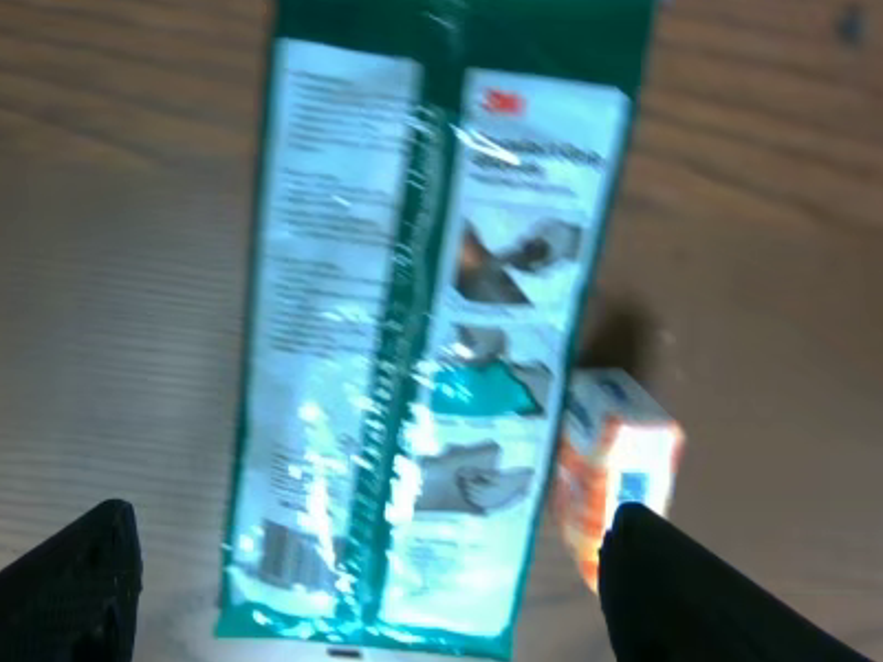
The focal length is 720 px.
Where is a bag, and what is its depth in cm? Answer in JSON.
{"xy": [459, 47], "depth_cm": 26.2}
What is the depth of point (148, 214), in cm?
28.2
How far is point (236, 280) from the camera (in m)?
0.290
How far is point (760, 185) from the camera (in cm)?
28.6
